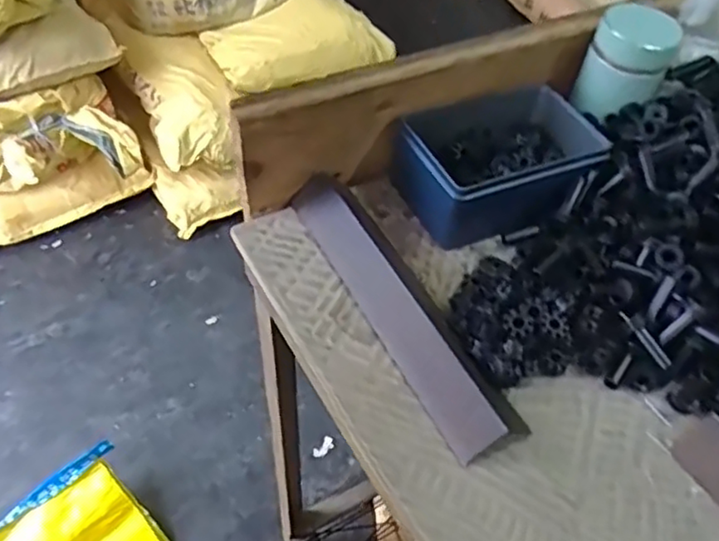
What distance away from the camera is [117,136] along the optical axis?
145.2cm

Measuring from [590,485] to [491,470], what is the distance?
59 mm

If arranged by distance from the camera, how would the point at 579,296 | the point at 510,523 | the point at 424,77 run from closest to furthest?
the point at 510,523
the point at 579,296
the point at 424,77

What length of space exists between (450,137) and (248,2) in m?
1.306

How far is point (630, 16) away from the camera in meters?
0.515

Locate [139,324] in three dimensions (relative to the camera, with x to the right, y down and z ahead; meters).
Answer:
(-0.495, 0.122, 1.426)

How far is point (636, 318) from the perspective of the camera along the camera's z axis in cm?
40.6

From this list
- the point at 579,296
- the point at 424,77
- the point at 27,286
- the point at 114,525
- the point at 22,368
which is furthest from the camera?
the point at 27,286

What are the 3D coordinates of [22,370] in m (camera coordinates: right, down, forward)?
(-0.725, 0.214, 1.364)

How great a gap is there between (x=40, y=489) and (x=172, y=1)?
1152mm

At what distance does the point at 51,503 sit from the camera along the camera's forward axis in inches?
43.00

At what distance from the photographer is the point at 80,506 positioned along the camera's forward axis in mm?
1103

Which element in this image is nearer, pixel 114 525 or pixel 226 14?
pixel 114 525

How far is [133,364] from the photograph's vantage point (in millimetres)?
1374

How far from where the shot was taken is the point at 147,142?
69.26 inches

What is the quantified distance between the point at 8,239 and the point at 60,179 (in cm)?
21.0

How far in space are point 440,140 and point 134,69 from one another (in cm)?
134.8

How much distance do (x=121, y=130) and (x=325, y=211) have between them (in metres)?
1.138

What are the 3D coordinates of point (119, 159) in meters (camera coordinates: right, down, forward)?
(-0.541, -0.249, 1.427)

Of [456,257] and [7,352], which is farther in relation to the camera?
[7,352]

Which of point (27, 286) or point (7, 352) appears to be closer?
point (7, 352)

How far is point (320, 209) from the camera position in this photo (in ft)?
1.611

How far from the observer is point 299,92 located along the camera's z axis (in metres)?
0.439
